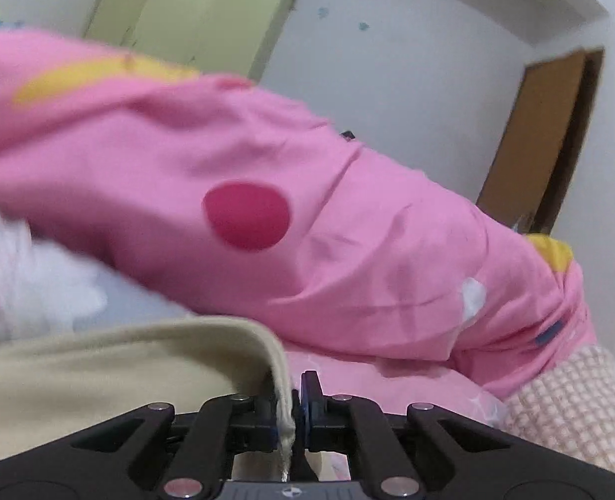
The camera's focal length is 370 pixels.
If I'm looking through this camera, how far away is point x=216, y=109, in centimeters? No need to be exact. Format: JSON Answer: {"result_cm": 21}
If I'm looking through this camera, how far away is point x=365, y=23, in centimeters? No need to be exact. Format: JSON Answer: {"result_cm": 196}
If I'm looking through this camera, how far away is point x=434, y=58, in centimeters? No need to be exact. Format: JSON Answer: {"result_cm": 202}
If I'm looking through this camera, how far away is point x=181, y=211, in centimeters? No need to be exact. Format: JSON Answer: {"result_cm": 18}
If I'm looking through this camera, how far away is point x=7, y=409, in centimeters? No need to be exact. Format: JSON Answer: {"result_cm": 9}
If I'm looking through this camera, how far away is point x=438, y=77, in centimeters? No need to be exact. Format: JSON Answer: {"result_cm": 205}
